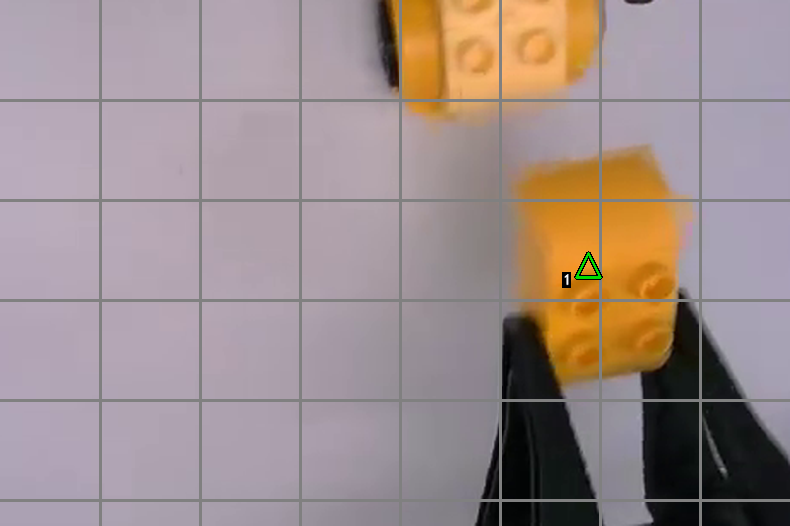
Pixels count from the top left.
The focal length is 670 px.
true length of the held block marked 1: 5.4cm.
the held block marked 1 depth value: 15.2cm.
